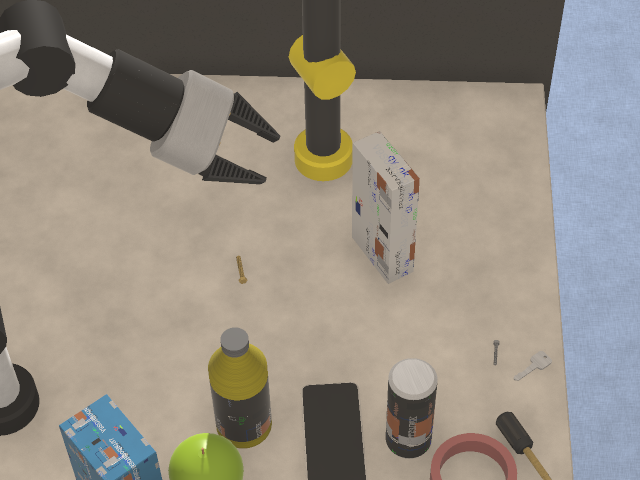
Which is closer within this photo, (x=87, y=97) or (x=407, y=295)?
(x=87, y=97)

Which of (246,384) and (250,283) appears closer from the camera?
(246,384)

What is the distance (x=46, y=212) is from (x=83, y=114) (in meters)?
0.182

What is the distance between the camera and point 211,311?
5.426ft

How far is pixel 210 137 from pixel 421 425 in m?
0.402

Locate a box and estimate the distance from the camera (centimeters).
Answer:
(384, 206), 157.7 centimeters

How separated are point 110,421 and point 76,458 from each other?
0.189 ft

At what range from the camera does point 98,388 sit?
1.585 meters

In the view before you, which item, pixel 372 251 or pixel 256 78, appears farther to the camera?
pixel 256 78

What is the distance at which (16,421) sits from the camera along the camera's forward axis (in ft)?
5.023

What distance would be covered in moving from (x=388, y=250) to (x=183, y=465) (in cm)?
37.7

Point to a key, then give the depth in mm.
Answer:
(536,363), 1595 mm

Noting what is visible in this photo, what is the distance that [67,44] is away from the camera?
1.272 m

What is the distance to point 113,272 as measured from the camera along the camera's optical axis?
66.71 inches

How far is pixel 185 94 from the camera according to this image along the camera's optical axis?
4.338 feet

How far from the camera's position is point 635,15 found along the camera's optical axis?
3.104 meters

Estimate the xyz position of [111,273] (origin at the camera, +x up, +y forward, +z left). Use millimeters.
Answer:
(-43, 1693, 266)

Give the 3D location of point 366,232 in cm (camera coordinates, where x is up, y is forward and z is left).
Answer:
(0.9, 166.8, -5.8)

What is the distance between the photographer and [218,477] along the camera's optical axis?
1.434 metres
